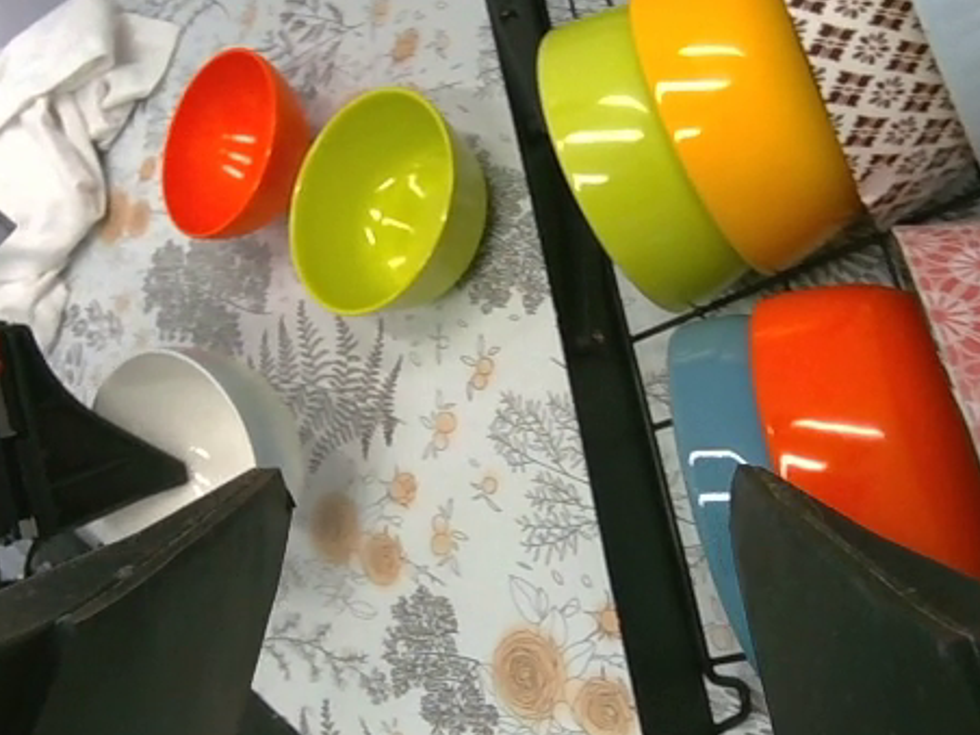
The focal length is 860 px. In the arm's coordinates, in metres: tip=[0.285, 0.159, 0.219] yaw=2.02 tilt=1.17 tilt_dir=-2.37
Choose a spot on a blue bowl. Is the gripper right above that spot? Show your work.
Blue bowl: pixel (718, 428)
Where the gripper would land: (709, 505)
Gap right in the image ≈ 0.002 m
Gap up in the image ≈ 0.019 m
Image right, in the arm's axes = (cos(yaw), sin(yaw)) = (cos(2.02), sin(2.02)) = (-0.434, 0.901)
Image up, in the arm's axes = (-sin(yaw), cos(yaw)) = (-0.901, -0.434)
Move = gap right × image right + gap up × image up = 0.002 × (-0.434, 0.901) + 0.019 × (-0.901, -0.434) = (-0.018, -0.006) m
New position = tip + move = (0.285, 0.159) + (-0.018, -0.006) = (0.267, 0.153) m
Length of the move = √((-0.018)² + (-0.006)²) = 0.019 m
Lined up (within 0.02 m)? 0.019 < 0.02, so yes
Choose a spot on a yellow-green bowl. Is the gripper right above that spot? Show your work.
Yellow-green bowl: pixel (391, 204)
Where the gripper would land: (709, 505)
Gap right in the image ≈ -0.222 m
Gap up in the image ≈ 0.167 m
Image right, in the arm's axes = (cos(yaw), sin(yaw)) = (cos(2.02), sin(2.02)) = (-0.434, 0.901)
Image up, in the arm's axes = (-sin(yaw), cos(yaw)) = (-0.901, -0.434)
Move = gap right × image right + gap up × image up = -0.222 × (-0.434, 0.901) + 0.167 × (-0.901, -0.434) = (-0.054, -0.273) m
New position = tip + move = (0.285, 0.159) + (-0.054, -0.273) = (0.231, -0.114) m
Length of the move = √((-0.054)² + (-0.273)²) = 0.278 m
Lined up (within 0.02 m)? 0.278 ≥ 0.02, so no
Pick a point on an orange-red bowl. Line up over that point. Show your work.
Orange-red bowl: pixel (237, 139)
Where the gripper would land: (709, 505)
Gap right in the image ≈ -0.335 m
Gap up in the image ≈ 0.230 m
Image right, in the arm's axes = (cos(yaw), sin(yaw)) = (cos(2.02), sin(2.02)) = (-0.434, 0.901)
Image up, in the arm's axes = (-sin(yaw), cos(yaw)) = (-0.901, -0.434)
Move = gap right × image right + gap up × image up = -0.335 × (-0.434, 0.901) + 0.230 × (-0.901, -0.434) = (-0.062, -0.402) m
New position = tip + move = (0.285, 0.159) + (-0.062, -0.402) = (0.223, -0.243) m
Length of the move = √((-0.062)² + (-0.402)²) = 0.407 m
Lined up before the move (within 0.02 m)? 0.407 ≥ 0.02, so no
